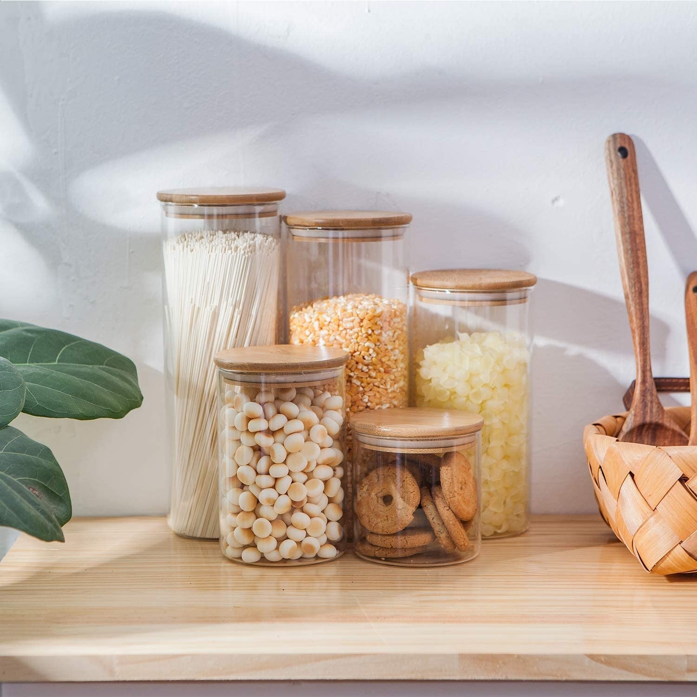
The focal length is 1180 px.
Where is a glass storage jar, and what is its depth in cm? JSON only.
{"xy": [210, 322], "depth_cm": 90.5}
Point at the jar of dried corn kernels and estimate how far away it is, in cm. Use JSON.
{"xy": [352, 298], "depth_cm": 91.4}
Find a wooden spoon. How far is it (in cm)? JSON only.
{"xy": [636, 296], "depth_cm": 93.8}
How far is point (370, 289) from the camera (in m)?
0.925
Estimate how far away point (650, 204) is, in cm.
97.0
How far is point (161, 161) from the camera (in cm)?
95.7
